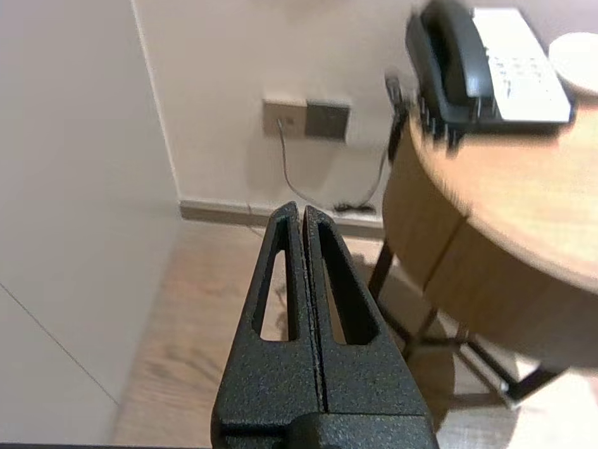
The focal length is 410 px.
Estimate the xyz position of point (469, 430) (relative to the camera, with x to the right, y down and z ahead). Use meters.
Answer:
(0.352, 0.426, 0.872)

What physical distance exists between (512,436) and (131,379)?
0.816m

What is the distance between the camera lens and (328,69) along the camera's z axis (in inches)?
31.28

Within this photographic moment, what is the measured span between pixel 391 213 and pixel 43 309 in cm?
51.2

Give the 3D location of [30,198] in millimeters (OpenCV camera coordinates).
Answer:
(-354, -34, 515)

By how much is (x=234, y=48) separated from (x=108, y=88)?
24.5cm

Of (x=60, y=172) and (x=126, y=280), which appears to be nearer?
(x=60, y=172)

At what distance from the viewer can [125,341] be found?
861 millimetres

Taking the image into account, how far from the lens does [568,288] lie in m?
0.394

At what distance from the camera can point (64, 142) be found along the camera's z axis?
578 millimetres

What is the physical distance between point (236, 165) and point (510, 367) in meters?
0.790

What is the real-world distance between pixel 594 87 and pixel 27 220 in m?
0.732

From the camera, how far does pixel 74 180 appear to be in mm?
611

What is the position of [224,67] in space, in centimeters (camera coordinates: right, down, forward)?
(-14.9, -31.2, 81.1)

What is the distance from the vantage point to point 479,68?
48.3cm

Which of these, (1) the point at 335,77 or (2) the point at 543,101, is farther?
(1) the point at 335,77

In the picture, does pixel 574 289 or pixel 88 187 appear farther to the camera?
pixel 88 187

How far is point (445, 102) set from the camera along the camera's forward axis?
1.613 ft

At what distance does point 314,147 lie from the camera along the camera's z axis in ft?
3.122

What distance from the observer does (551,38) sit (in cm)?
68.0

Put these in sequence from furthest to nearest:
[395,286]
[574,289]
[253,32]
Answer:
[395,286] → [253,32] → [574,289]

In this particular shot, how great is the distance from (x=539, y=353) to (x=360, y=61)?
0.565 meters

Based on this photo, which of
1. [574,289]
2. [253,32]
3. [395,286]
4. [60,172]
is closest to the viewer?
[574,289]
